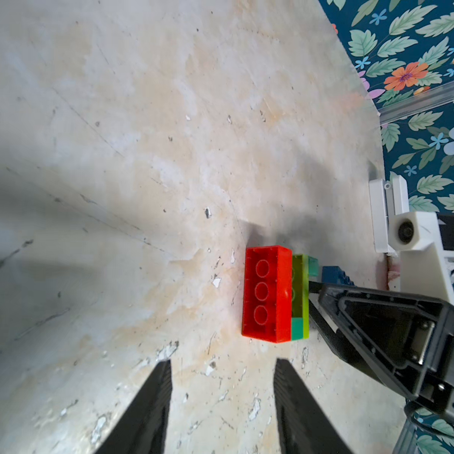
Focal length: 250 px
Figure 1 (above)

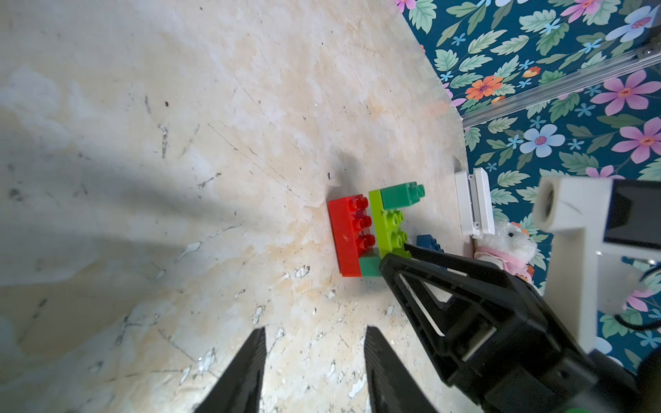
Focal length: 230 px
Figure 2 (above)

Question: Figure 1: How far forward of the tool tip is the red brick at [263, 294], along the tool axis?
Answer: Around 3.3 in.

